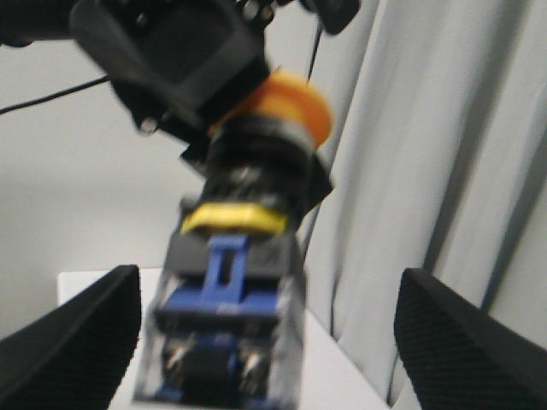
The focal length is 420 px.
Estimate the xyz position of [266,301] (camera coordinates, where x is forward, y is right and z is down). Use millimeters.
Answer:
(95, -1, 24)

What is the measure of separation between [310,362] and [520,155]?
1.589ft

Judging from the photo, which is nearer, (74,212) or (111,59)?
(111,59)

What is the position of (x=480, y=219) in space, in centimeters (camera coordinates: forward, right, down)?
(53.5, 26.5, 3.0)

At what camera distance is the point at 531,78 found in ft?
1.58

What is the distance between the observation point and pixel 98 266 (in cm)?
86.5

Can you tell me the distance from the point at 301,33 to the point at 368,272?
50.0cm

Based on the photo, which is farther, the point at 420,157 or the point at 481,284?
the point at 420,157

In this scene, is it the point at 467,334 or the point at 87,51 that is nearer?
the point at 467,334

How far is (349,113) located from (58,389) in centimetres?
75.6

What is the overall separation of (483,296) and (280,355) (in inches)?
21.22

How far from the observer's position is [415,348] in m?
0.10

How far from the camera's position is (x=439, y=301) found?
9.4cm

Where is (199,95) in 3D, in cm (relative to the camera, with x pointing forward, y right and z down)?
(12.4, -2.1, -2.9)

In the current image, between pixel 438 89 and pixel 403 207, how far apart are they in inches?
7.07

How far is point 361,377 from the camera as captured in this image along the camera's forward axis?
0.74 metres

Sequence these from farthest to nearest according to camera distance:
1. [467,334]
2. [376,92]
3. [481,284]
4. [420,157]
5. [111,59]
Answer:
[376,92]
[420,157]
[481,284]
[111,59]
[467,334]

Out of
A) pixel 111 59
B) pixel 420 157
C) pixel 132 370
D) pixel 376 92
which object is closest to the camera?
pixel 132 370

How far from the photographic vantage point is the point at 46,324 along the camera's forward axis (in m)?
0.08

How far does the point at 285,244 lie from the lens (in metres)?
0.10

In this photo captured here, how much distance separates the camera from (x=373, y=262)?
2.350 feet

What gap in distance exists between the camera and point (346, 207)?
0.80 m

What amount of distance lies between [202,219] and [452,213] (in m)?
0.59
